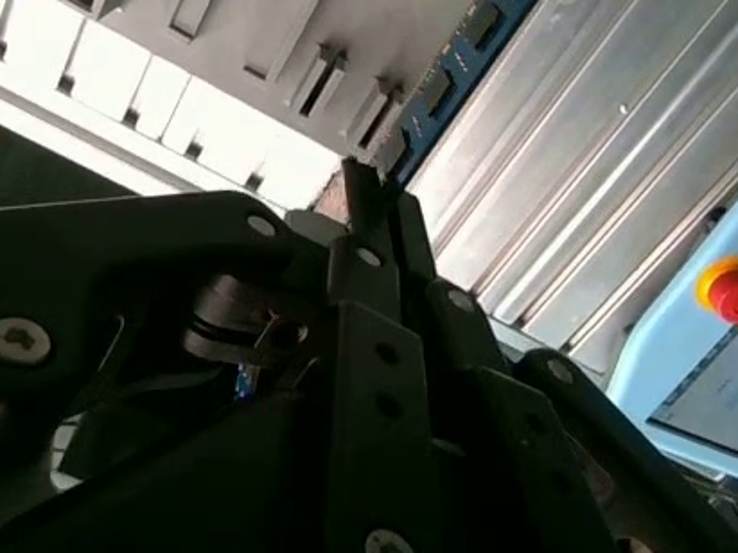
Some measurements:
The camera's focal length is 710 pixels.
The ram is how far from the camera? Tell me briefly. 15.6 cm or so.
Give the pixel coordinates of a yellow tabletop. This photo doesn't show any yellow tabletop.
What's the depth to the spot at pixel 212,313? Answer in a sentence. It's roughly 11.1 cm from the lens.
